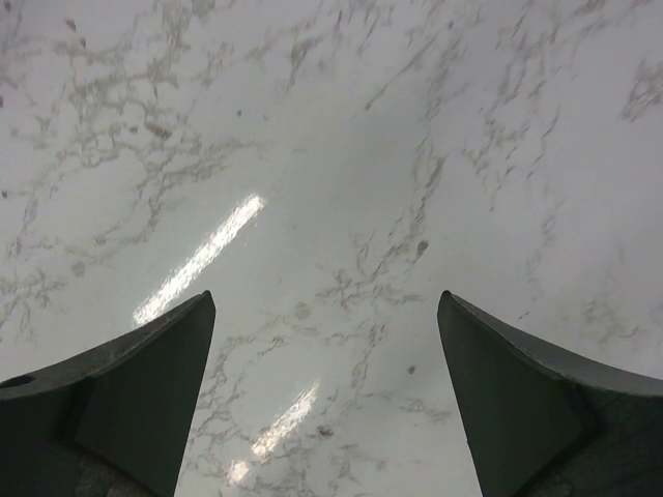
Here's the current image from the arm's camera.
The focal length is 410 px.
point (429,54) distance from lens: 0.32 m
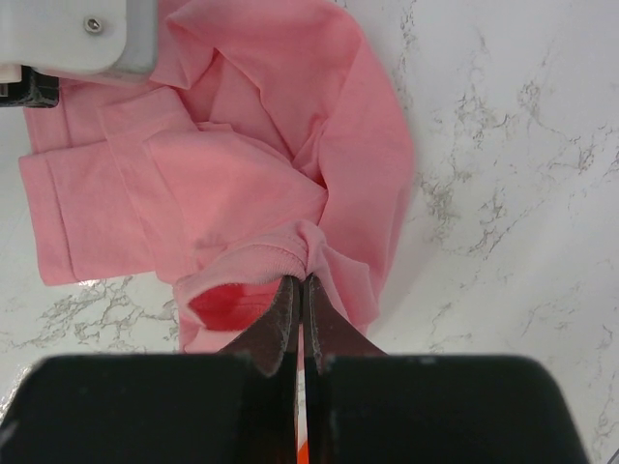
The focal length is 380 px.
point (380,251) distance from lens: 0.25 m
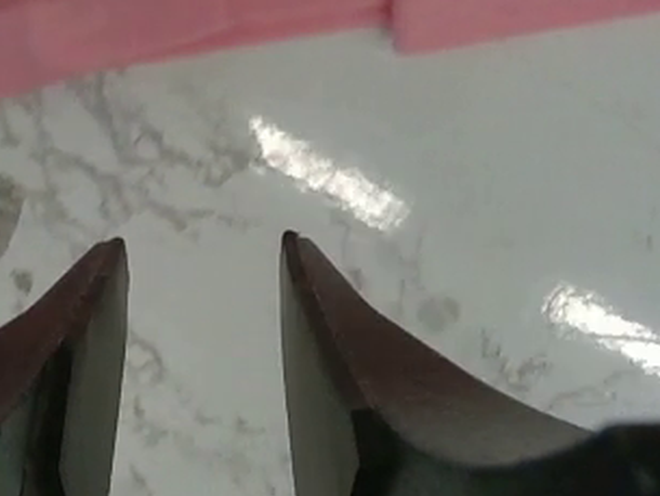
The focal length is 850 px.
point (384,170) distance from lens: 0.25 m
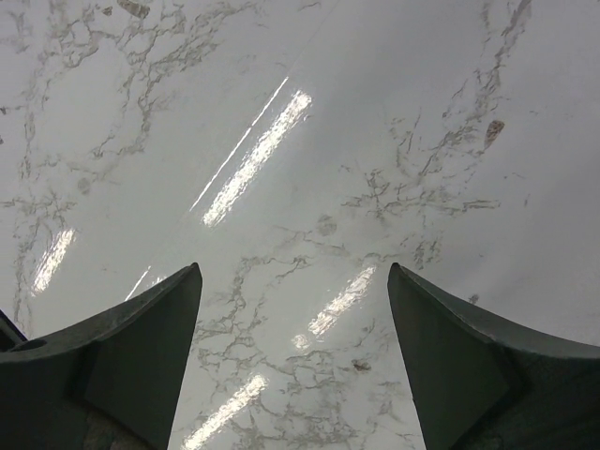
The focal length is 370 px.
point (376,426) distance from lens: 0.25 m
